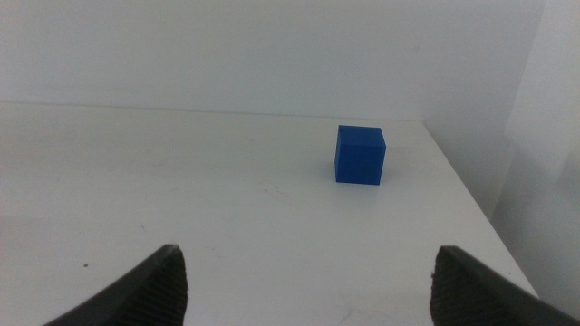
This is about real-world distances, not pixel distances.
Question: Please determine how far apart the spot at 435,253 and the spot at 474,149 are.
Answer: 36.0cm

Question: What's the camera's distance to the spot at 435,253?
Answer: 36.7cm

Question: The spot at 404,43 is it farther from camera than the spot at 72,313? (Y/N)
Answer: Y

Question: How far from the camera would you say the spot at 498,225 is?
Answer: 65.9cm

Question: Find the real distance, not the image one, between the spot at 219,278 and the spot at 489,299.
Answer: 26.7cm

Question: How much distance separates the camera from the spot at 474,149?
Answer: 66.5cm

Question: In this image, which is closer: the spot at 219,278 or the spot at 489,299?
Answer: the spot at 489,299

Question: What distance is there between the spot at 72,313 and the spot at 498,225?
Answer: 69.9cm

